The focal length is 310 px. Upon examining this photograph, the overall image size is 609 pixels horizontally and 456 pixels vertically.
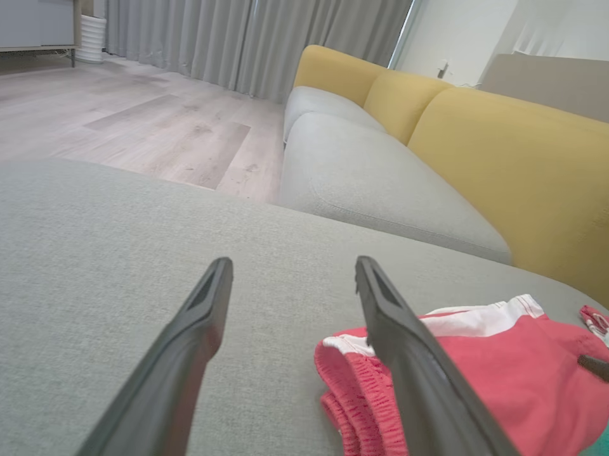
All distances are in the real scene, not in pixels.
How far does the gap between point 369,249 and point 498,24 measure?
192.8cm

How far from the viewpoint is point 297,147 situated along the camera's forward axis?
1.12 metres

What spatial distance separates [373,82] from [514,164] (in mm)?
2025

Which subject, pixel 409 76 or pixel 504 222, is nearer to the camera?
pixel 504 222

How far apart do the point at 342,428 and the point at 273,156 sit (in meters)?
1.79

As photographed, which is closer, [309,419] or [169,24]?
[309,419]

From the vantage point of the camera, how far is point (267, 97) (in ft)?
11.67

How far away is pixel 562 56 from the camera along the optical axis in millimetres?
1576

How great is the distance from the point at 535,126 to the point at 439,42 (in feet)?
6.15

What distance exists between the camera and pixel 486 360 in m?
0.29

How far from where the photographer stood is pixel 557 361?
0.938 feet

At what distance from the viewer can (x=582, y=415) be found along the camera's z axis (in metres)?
0.25

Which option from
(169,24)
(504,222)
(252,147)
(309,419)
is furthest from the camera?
(169,24)

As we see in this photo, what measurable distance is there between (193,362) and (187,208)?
360 mm

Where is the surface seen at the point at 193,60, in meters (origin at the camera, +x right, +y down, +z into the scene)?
(-1.191, -1.806, 3.332)

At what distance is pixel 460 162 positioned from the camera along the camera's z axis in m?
1.18

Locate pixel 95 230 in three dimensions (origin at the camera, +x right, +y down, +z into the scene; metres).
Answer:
(-0.216, 0.003, 0.309)

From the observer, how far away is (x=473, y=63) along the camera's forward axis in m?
1.84

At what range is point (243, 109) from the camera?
2.76 metres

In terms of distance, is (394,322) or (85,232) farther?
(85,232)

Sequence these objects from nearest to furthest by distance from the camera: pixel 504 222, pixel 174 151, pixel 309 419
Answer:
pixel 309 419 < pixel 504 222 < pixel 174 151

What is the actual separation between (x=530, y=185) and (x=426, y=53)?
217.8cm

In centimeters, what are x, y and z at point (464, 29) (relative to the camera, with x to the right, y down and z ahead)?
(103.0, -128.3, 204.4)
